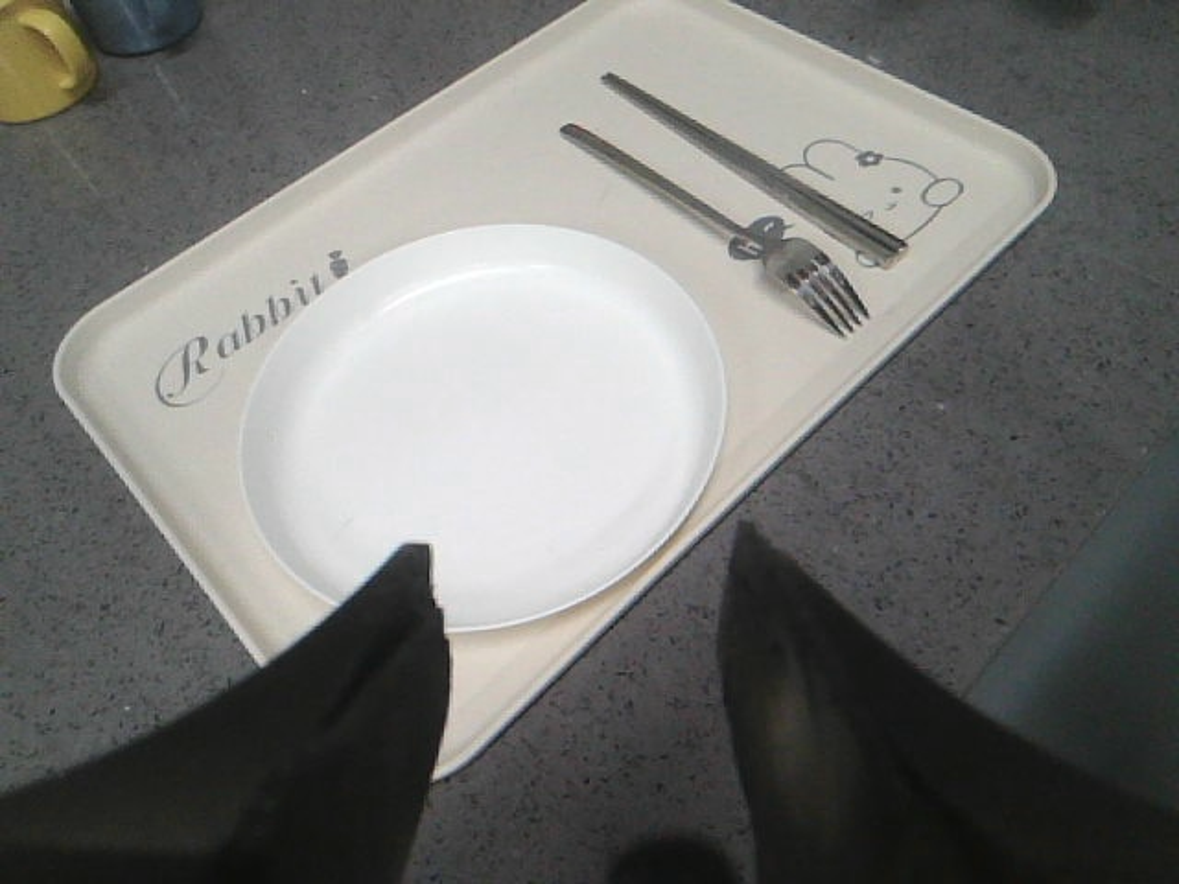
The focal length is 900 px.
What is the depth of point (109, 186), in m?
0.475
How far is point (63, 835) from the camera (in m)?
0.060
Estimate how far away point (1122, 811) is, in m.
0.066
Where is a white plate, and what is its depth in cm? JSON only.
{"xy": [498, 396], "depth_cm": 36.4}
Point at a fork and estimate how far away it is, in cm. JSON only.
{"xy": [796, 262], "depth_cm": 37.2}
